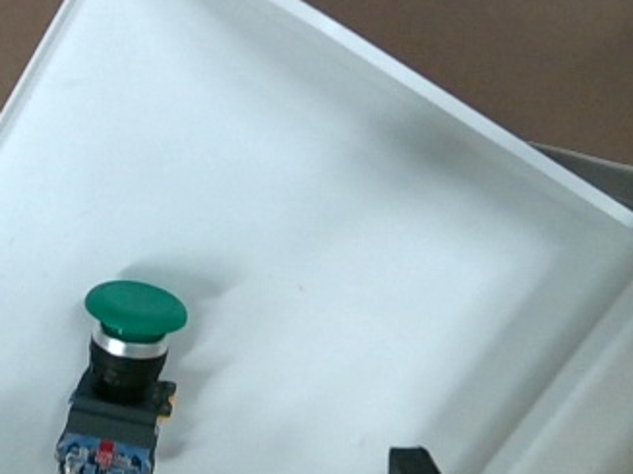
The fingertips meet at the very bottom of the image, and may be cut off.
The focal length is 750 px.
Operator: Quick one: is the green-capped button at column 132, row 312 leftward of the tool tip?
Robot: Yes.
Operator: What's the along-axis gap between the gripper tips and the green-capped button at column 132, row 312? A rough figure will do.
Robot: Roughly 4 inches.
